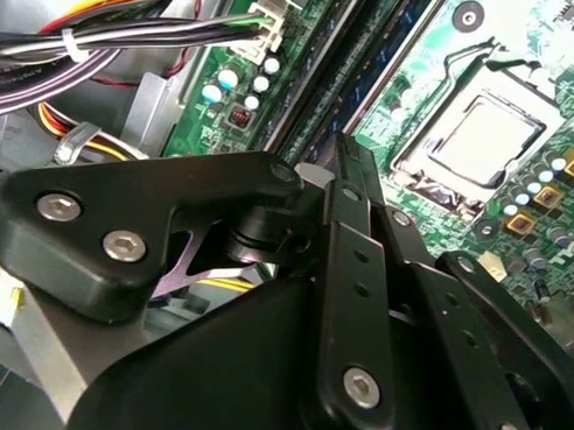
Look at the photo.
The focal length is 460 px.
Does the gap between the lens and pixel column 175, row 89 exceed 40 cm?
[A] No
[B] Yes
[A]
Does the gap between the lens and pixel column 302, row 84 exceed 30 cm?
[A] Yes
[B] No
[B]
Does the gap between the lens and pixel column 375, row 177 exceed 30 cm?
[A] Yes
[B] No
[B]
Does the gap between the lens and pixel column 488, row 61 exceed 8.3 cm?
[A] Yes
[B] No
[A]
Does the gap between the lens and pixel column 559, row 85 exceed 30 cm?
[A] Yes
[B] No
[B]
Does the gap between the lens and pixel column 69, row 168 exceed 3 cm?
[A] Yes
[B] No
[A]
